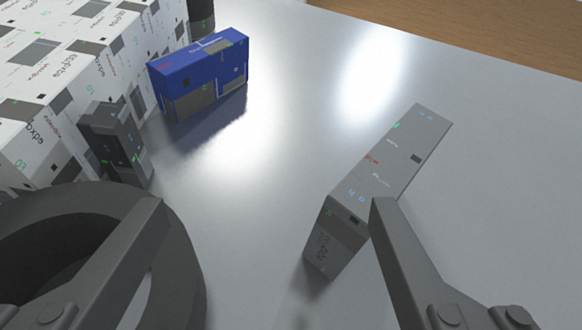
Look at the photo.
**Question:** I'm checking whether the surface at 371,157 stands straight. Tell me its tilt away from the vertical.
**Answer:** 89°.

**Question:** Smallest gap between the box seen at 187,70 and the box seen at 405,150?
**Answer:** 15 centimetres.

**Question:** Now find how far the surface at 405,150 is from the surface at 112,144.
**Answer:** 16 centimetres.

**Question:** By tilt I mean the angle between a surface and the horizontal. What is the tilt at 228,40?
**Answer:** 0°.

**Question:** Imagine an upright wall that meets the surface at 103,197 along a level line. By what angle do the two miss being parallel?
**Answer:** 90°.

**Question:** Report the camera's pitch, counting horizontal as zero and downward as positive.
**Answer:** 51°.

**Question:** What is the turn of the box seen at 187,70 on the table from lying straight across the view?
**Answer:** 52°.

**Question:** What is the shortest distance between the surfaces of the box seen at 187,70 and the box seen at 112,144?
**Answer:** 5 centimetres.

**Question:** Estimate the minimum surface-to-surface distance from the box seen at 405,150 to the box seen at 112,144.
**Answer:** 12 centimetres.

